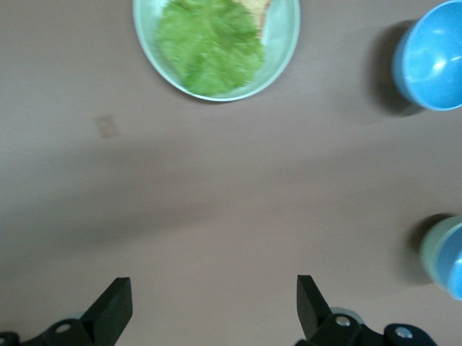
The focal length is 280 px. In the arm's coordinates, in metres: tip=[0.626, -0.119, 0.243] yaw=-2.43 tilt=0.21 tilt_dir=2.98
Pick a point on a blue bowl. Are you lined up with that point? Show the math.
Blue bowl: at (427, 59)
Spot straight below the gripper: (201, 176)
Gap right in the image ≈ 0.332 m
Gap up in the image ≈ 0.158 m
Image right, in the arm's axes = (cos(yaw), sin(yaw)) = (cos(-2.43), sin(-2.43)) = (-0.757, -0.653)
Image up, in the arm's axes = (-sin(yaw), cos(yaw)) = (0.653, -0.757)
Move = gap right × image right + gap up × image up = 0.332 × (-0.757, -0.653) + 0.158 × (0.653, -0.757) = (-0.148, -0.336) m
New position = tip + move = (0.626, -0.119) + (-0.148, -0.336) = (0.478, -0.455) m
Distance to move = √((-0.148)² + (-0.336)²) = 0.367 m
Lined up (within 0.02 m)? 0.367 ≥ 0.02, so no
